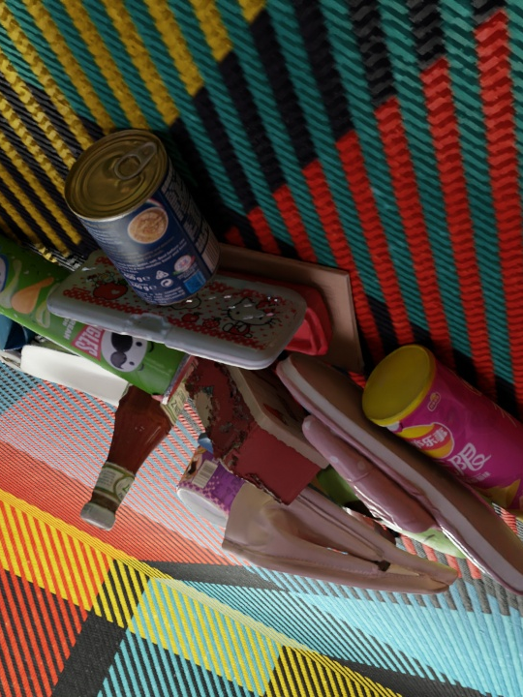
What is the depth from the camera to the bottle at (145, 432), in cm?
87.9
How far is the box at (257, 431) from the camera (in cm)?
80.1
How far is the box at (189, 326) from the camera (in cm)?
70.4
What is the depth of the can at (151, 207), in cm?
63.0
